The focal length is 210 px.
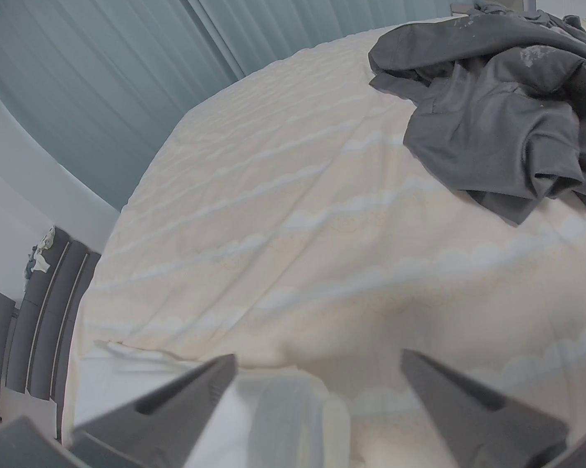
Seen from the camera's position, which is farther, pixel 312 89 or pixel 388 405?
pixel 312 89

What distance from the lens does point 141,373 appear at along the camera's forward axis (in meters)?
0.142

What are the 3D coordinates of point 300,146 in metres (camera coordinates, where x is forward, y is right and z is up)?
(0.272, 0.008, 0.115)

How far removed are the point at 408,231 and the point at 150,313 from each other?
0.936ft

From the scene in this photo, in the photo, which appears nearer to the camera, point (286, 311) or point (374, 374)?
point (374, 374)

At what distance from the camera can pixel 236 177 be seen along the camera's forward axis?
29.5cm

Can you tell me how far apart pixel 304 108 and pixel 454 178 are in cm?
29.1

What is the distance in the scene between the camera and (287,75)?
0.551 m

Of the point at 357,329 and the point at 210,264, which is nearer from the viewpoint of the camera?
the point at 357,329

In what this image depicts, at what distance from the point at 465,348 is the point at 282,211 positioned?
0.185m

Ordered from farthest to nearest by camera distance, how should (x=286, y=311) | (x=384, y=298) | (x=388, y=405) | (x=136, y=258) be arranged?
(x=136, y=258)
(x=286, y=311)
(x=384, y=298)
(x=388, y=405)

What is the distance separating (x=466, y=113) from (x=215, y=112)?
705mm

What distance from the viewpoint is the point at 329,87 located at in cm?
36.4

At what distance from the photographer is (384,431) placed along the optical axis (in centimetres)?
8.1

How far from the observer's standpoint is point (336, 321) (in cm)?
12.6

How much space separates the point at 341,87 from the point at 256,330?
0.404 metres

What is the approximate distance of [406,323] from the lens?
0.358ft

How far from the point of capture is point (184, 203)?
33.3 cm

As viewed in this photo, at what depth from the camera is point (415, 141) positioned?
178 millimetres

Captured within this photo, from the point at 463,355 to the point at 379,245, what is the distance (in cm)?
8.9

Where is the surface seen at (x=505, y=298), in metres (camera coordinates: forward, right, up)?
(0.088, 0.126, -0.037)

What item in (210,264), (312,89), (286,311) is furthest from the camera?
(312,89)

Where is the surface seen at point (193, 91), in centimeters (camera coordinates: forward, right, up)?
(113.9, -63.1, 88.7)
